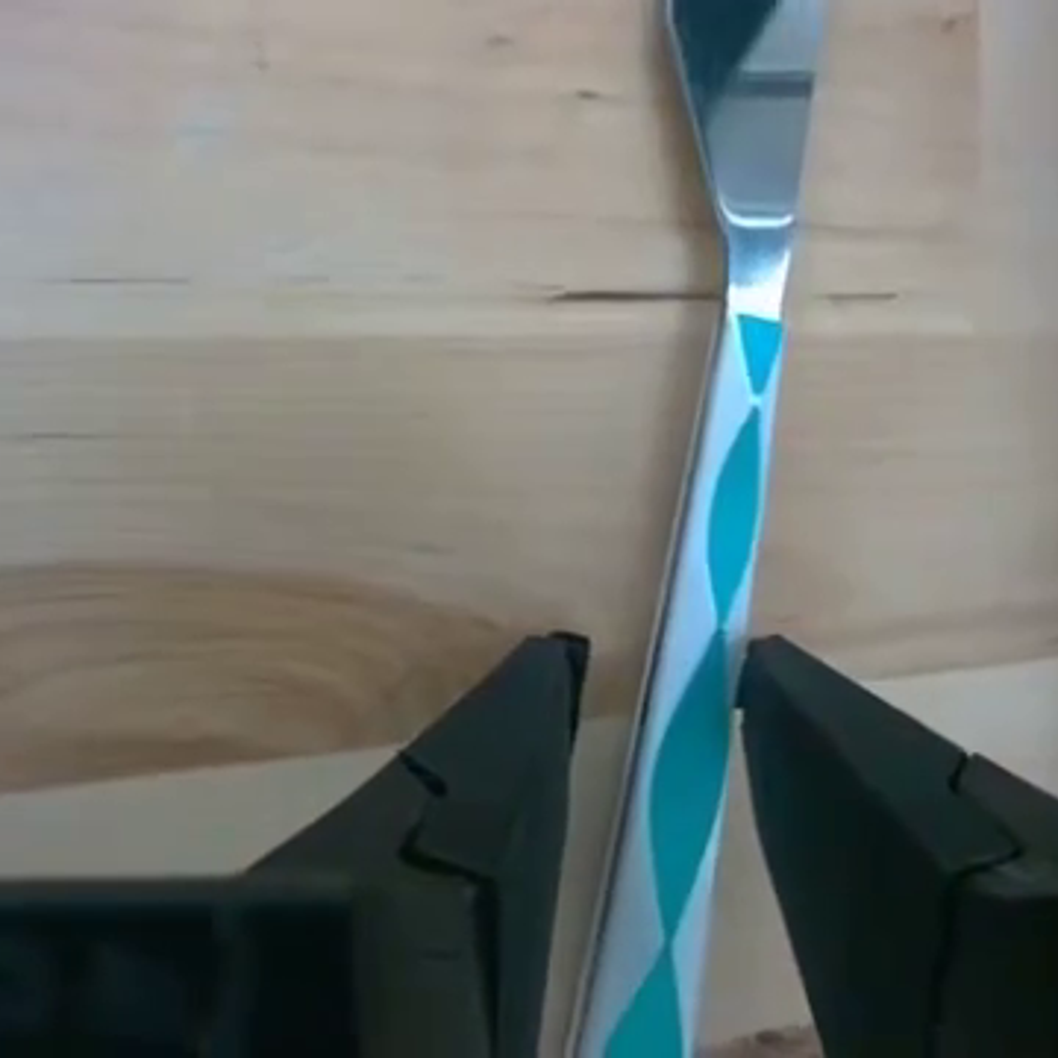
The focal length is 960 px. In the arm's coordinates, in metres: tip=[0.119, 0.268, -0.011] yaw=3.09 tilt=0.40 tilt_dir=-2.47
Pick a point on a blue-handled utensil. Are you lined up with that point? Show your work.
Blue-handled utensil: pixel (736, 104)
Spot straight below the gripper: (672, 684)
Error right in the picture ≈ 0.008 m
Error up in the picture ≈ 0.065 m
Picture right, in the arm's axes = (cos(yaw), sin(yaw)) = (cos(3.09), sin(3.09)) = (-0.999, 0.052)
Picture up, in the arm's axes = (-sin(yaw), cos(yaw)) = (-0.052, -0.999)
Move = error right * picture right + error up * picture up = 0.008 * (-0.999, 0.052) + 0.065 * (-0.052, -0.999) = (-0.011, -0.065) m
Goal = tip + move = (0.119, 0.268) + (-0.011, -0.065) = (0.108, 0.203) m
Distance to move = sqrt((-0.011)^2 + (-0.065)^2) = 0.066 m
Lined up (within 0.02 m)? 0.066 >= 0.02, so no
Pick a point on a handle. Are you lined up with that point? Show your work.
Handle: pixel (656, 912)
Spot straight below the gripper: (672, 684)
Error right in the picture ≈ -0.002 m
Error up in the picture ≈ -0.027 m
Picture right, in the arm's axes = (cos(yaw), sin(yaw)) = (cos(3.09), sin(3.09)) = (-0.999, 0.052)
Picture up, in the arm's axes = (-sin(yaw), cos(yaw)) = (-0.052, -0.999)
Move = error right * picture right + error up * picture up = -0.002 * (-0.999, 0.052) + (-0.027) * (-0.052, -0.999) = (0.003, 0.027) m
Goal = tip + move = (0.119, 0.268) + (0.003, 0.027) = (0.122, 0.295) m
Distance to move = sqrt(0.003^2 + 0.027^2) = 0.027 m
Lined up (within 0.02 m)? 0.027 >= 0.02, so no
